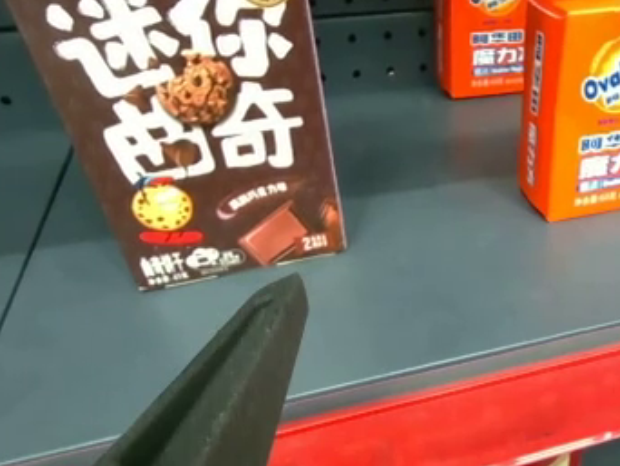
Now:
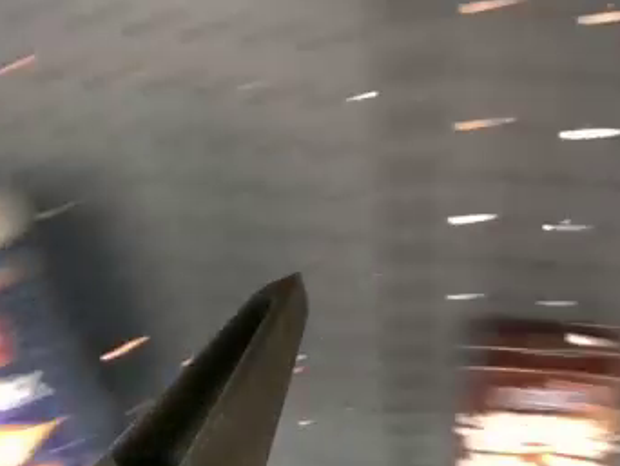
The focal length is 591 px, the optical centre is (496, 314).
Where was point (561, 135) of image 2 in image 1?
out of view
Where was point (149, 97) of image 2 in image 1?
out of view
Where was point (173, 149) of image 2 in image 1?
out of view
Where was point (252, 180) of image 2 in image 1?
out of view
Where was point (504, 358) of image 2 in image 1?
out of view
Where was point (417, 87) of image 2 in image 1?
out of view
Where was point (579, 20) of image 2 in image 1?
out of view
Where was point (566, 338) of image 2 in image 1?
out of view
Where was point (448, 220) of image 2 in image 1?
out of view
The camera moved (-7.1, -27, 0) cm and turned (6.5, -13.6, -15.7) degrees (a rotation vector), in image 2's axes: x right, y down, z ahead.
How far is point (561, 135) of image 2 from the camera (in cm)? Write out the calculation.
Match in image 1: out of view, so can't triangulate
Depth ≈ 28.1 cm
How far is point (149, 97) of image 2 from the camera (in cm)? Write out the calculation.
Match in image 1: out of view, so can't triangulate
Depth ≈ 26.8 cm
